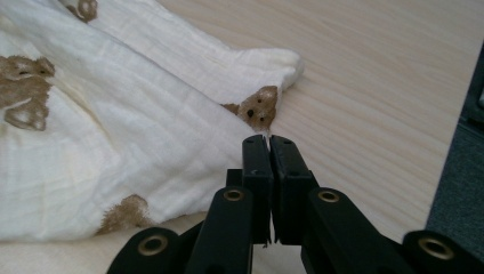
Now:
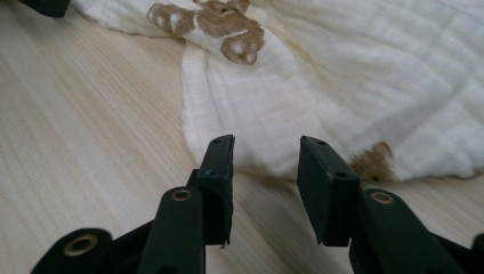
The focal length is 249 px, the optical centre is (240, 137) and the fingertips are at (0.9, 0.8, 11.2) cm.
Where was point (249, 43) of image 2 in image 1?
[34, 112]
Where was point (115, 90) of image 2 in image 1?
out of view
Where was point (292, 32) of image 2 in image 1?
[86, 91]
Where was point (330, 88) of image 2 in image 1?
[113, 144]
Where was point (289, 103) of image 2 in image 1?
[76, 164]
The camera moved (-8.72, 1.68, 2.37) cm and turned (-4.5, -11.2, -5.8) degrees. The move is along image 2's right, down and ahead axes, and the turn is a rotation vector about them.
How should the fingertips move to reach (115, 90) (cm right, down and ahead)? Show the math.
Same point in image 1: out of view, so can't triangulate
Depth: about 15.1 cm
Right of the camera = (x - centre x) * depth / focal length = (115 - 240) * 15.1 / 249 = -7.6 cm
Down from the camera = (y - centre y) * depth / focal length = (90 - 137) * 15.1 / 249 = -2.9 cm
Offset = (right, down, depth) - fingertips = (-7.6, -2.9, 15.1) - (0.9, 0.8, 11.2) = (-8.5, -3.7, 3.9) cm
If I closed now, would that point be between the fingertips? no
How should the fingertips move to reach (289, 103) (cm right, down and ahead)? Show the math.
Same point in image 1: (76, 164)
Lens distortion: small
With the camera's turn undone = (76, 164) rotated by (4.5, 11.2, 5.8) degrees = (138, 130)
Disparity in x = 138 - 289 = -151 px
Pixels from centre = 138 - 240 = -102 px
Depth = (focal length * move right - pixels from centre * move ahead) / disparity = (249 * (-8.72) - (-102) * 2.37) / (-151) = (-2171.28 - (-241.74)) / (-151) = -1929.54 / (-151) = 12.8 cm
Right of the camera = (x - centre x) * depth / focal length = (289 - 240) * 12.8 / 249 = 2.5 cm
Down from the camera = (y - centre y) * depth / focal length = (103 - 137) * 12.8 / 249 = -1.7 cm
Offset = (right, down, depth) - fingertips = (2.5, -1.7, 12.8) - (0.9, 0.8, 11.2) = (1.6, -2.5, 1.6) cm
If I closed now, would that point be between the fingertips? no
